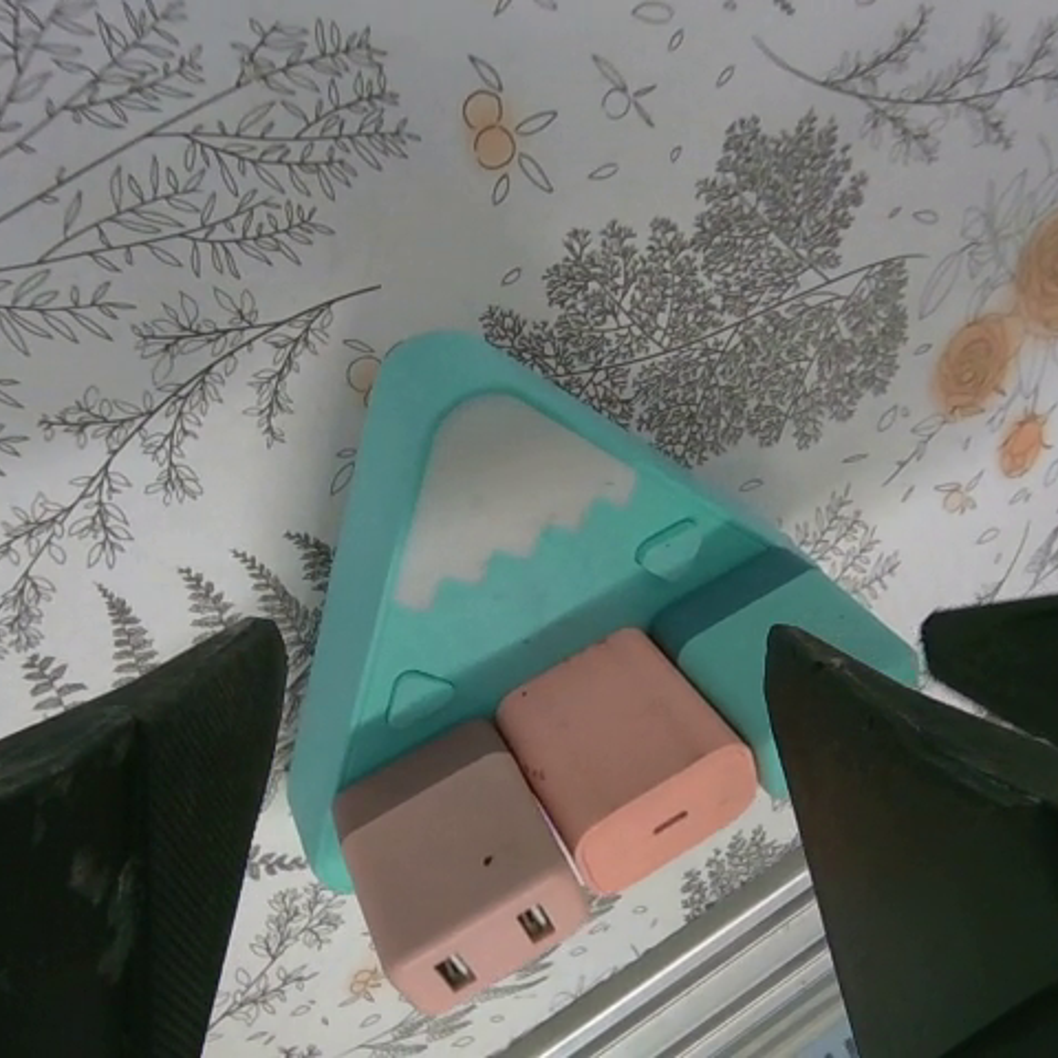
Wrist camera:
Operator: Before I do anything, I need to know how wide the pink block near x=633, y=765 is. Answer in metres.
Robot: 0.040 m.
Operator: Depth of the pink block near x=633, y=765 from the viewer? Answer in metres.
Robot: 0.175 m.
